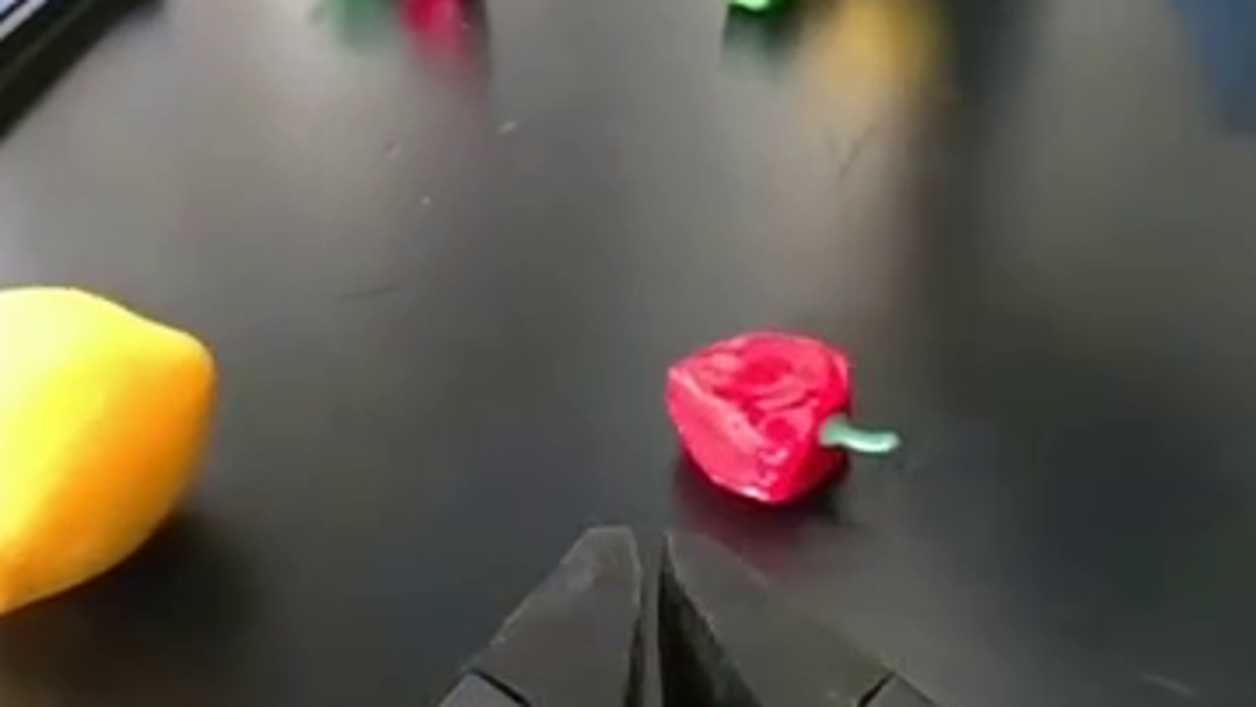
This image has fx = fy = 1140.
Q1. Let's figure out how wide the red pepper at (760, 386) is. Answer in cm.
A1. 3.3

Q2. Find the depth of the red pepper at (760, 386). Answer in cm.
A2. 21.3

